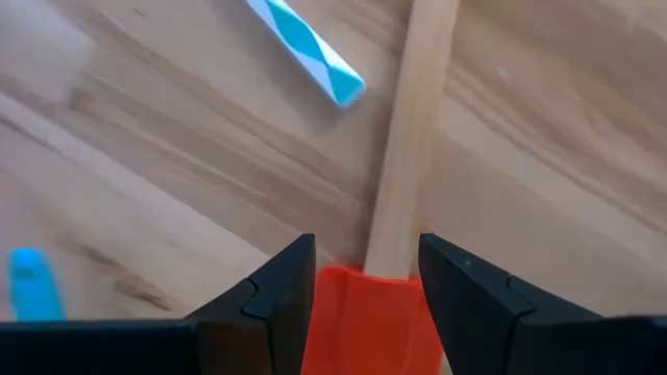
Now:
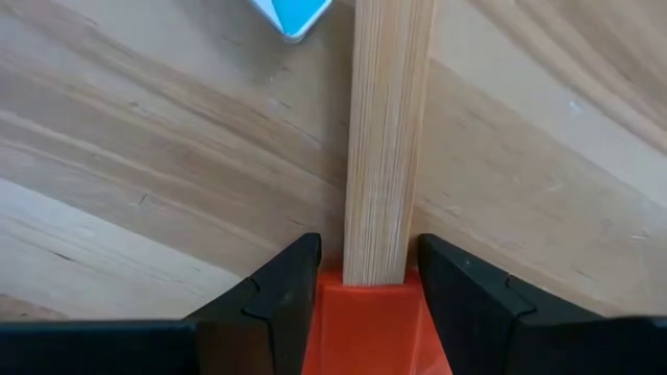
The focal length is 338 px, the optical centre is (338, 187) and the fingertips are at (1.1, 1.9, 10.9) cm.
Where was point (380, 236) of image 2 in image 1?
[395, 240]
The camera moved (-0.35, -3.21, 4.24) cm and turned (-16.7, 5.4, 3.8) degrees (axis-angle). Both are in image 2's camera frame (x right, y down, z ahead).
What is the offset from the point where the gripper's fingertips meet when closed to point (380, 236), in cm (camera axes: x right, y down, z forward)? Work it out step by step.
In image 1: (395, 240)
Lens distortion: small
Without the rotation = (395, 240) rotated by (16.7, -5.4, -3.8) degrees = (362, 138)
Parallax in y = 138 - 236 = -98 px
Pixels from centre = 138 - 187 = -49 px
Depth = (focal length * move down - pixels from centre * move ahead) / parallax = (338 * (-3.21) - (-49) * 4.24) / (-98) = (-1084.98 - (-207.76)) / (-98) = -877.22 / (-98) = 9.0 cm
Right of the camera = (x - centre x) * depth / focal length = (380 - 338) * 9.0 / 338 = 1.1 cm
Down from the camera = (y - centre y) * depth / focal length = (236 - 187) * 9.0 / 338 = 1.3 cm
From the fingertips = (right, down, depth) - fingertips = (1.1, 1.3, 9.0) - (1.1, 1.9, 10.9) = (0.0, -0.6, -1.9) cm
Between the fingers? maybe
